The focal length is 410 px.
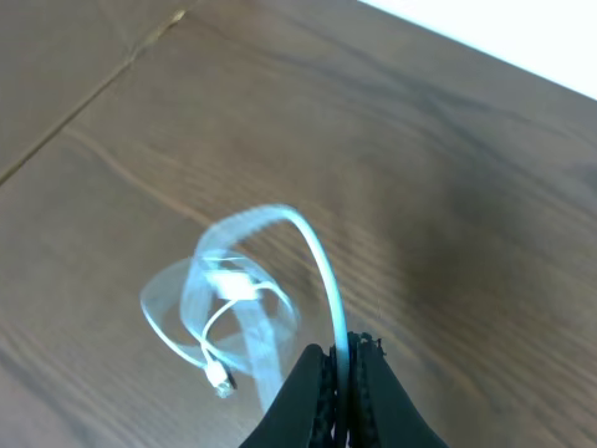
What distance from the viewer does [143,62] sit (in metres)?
0.505

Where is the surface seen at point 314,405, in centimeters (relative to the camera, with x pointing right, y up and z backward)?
(0.3, -2.9, -6.6)

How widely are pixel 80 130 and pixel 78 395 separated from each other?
0.918 feet

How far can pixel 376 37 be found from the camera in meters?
0.483

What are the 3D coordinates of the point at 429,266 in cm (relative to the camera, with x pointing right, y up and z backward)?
(12.2, -4.0, -36.4)

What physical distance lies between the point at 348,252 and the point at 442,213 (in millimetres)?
100

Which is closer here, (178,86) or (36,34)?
(36,34)

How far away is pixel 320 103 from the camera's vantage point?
0.452 m

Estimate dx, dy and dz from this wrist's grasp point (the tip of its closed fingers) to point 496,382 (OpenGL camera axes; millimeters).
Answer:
(156, -98, -224)

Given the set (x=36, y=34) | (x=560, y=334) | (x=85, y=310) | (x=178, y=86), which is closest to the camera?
(x=560, y=334)

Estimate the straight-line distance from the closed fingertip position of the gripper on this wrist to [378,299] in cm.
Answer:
27.4

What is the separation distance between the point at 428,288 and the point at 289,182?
0.173m

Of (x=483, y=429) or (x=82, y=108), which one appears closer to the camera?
(x=483, y=429)

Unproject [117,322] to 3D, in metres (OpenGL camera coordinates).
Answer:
(-0.161, -0.089, -0.379)

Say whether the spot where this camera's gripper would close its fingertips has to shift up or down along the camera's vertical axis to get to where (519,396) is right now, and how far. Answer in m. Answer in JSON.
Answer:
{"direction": "down", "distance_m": 0.108}

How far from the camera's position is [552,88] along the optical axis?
0.427 meters

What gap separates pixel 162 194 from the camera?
42.7 cm

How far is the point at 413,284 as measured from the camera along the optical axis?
360mm

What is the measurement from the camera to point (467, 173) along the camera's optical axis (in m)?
0.398

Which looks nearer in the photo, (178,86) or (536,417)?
(536,417)

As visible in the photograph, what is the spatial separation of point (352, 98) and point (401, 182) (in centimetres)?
11.8

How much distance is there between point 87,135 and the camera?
46.9 cm

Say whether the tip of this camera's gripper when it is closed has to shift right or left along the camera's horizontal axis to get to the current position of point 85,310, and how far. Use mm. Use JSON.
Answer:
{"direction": "left", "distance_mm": 202}

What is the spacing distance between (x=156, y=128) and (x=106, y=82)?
0.097 metres

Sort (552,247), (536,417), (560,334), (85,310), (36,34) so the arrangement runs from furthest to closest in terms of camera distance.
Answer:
(36,34) → (85,310) → (552,247) → (560,334) → (536,417)

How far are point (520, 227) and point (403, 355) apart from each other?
0.168m

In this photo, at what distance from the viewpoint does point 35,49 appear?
41.9cm
